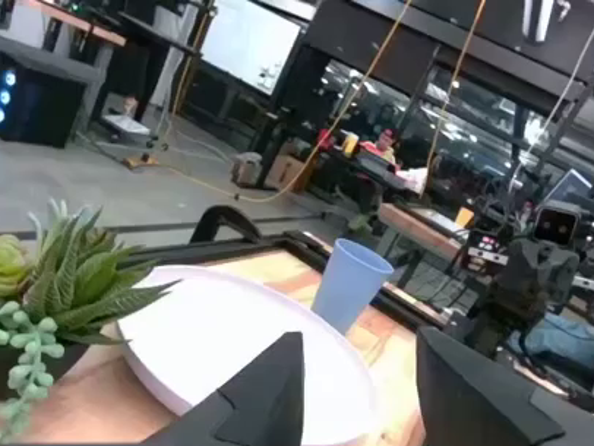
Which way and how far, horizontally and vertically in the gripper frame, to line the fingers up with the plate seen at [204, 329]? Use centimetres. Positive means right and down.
(-12.1, 16.3)

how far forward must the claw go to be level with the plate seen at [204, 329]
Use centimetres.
32.5

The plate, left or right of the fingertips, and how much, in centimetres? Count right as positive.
-12.1

